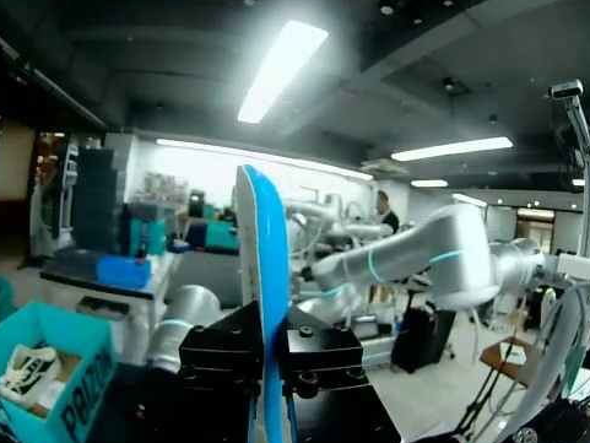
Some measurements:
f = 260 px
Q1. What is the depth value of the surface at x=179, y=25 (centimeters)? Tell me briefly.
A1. In this image, the depth of the surface at x=179, y=25 is roughly 190.1 cm.

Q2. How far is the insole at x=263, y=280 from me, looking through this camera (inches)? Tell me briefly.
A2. The camera sees the insole at x=263, y=280 at a depth of 3.8 in.

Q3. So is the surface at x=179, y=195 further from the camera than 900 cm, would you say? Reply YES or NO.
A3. NO

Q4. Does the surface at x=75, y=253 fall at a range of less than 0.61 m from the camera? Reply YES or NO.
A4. NO

